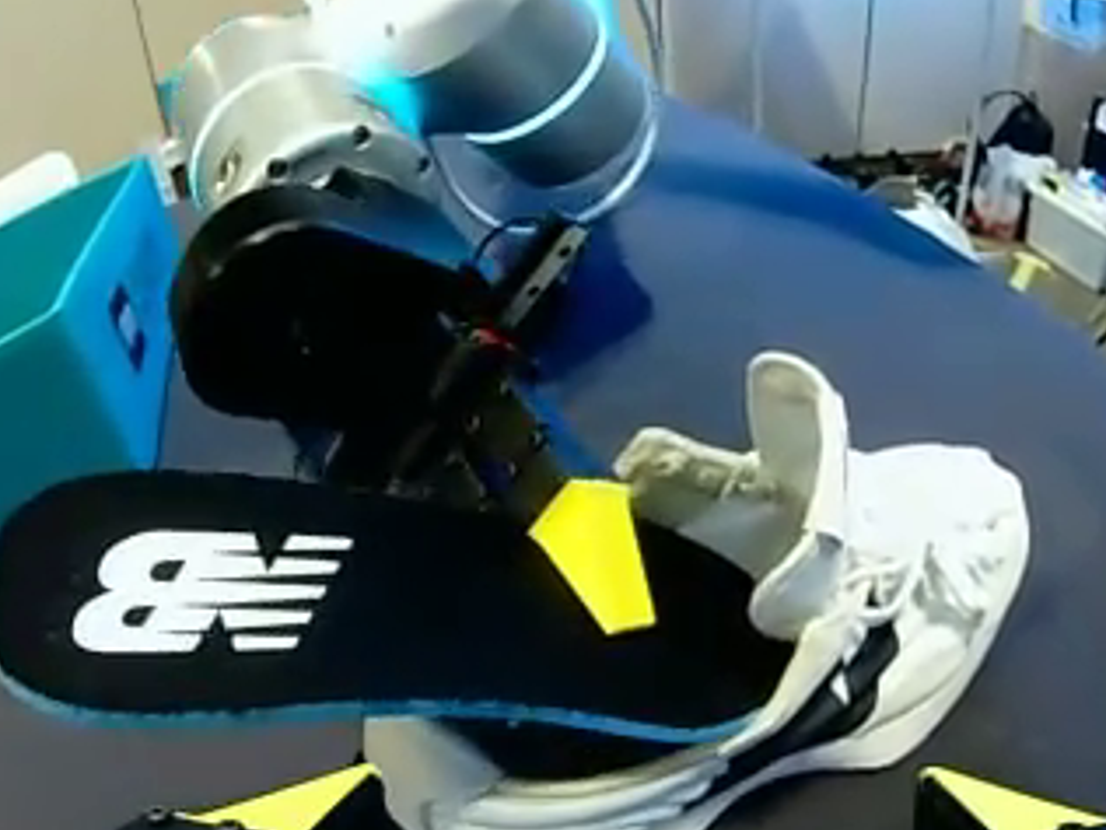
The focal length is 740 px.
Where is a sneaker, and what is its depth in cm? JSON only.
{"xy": [883, 555], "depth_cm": 22.7}
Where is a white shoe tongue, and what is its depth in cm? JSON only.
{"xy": [806, 397], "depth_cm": 18.3}
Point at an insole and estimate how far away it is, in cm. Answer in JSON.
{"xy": [152, 597], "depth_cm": 10.4}
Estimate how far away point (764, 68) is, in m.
2.158
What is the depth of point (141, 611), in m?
0.101
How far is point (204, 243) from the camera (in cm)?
16.7
